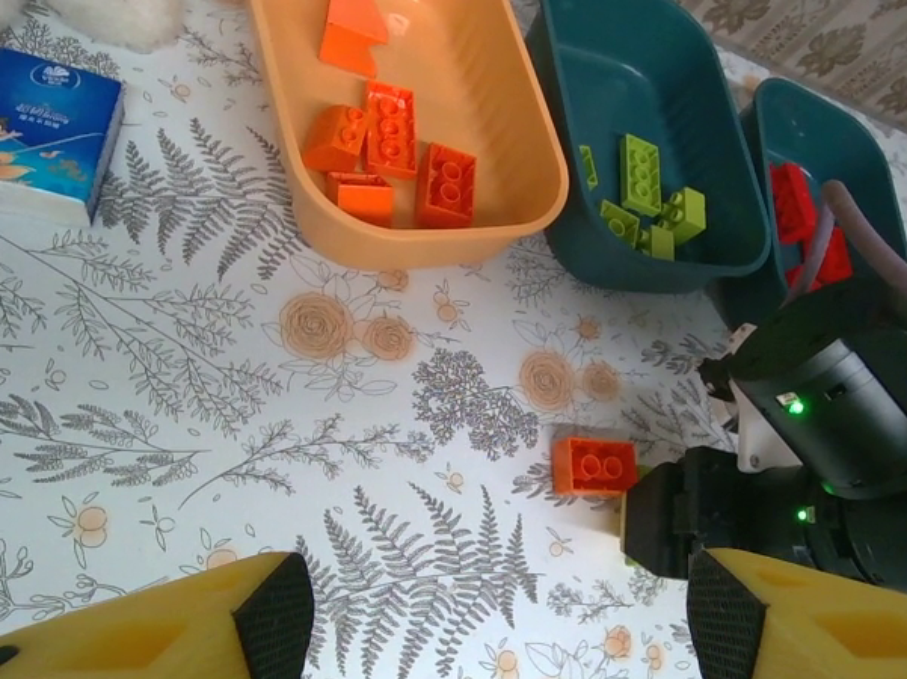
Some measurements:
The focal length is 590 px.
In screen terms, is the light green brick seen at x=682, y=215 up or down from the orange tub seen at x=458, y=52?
down
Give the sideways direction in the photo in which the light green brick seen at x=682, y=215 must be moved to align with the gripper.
left
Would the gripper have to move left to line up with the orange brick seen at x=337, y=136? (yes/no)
yes
